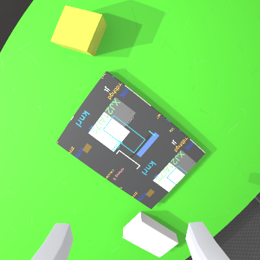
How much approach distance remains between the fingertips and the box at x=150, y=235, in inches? approximately 7.0 inches
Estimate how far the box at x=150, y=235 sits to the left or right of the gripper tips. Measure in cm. right 3.8 centimetres
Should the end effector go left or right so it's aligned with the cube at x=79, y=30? left
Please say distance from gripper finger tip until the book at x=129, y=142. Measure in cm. approximately 19.1 centimetres
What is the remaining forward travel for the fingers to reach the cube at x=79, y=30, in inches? approximately 6.1 inches
